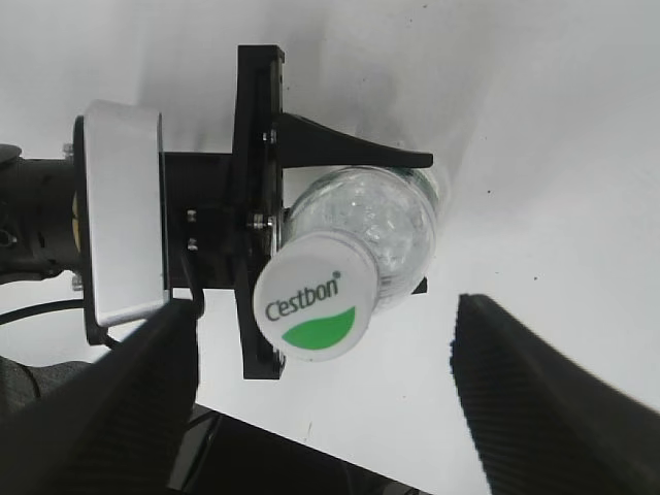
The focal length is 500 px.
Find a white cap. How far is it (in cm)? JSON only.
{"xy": [317, 288], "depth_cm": 13.1}
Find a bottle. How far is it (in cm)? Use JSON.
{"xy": [328, 260], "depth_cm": 13.0}
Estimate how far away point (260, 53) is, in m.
0.229
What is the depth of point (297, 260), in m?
0.132
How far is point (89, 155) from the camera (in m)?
0.158
